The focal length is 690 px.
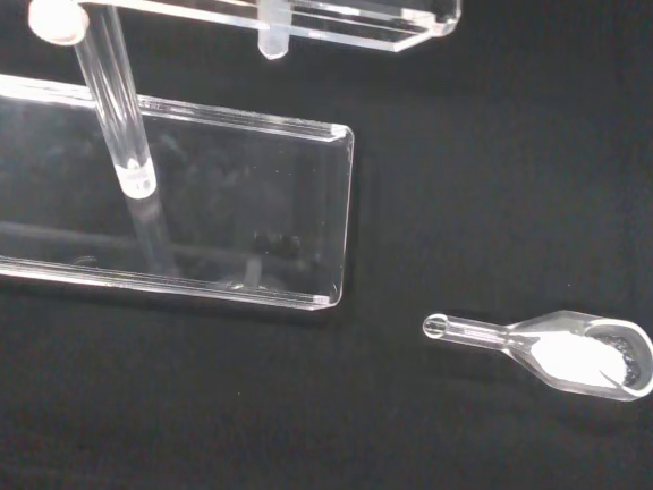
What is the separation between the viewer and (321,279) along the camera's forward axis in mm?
324

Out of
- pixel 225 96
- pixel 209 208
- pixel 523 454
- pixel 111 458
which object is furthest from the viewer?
pixel 225 96

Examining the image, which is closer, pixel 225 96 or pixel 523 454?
pixel 523 454

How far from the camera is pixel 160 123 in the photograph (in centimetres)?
34.3

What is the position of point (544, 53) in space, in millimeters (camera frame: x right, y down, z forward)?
(122, -108, 390)

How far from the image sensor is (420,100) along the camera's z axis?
1.208ft

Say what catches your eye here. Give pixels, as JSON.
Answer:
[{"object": "little glass scoop", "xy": [564, 355]}]

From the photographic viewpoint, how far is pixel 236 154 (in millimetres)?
342

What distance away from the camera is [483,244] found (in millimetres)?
342

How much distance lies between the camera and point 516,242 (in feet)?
1.131

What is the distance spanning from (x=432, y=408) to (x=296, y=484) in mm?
68

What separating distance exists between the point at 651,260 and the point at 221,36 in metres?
0.249

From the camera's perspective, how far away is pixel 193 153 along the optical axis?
0.339 meters

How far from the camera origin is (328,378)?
12.13 inches

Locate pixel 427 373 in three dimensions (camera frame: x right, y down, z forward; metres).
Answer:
(0.046, 0.058, 0.315)

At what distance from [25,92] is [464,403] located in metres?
0.255

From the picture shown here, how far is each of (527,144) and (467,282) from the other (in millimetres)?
88

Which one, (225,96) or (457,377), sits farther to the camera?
(225,96)
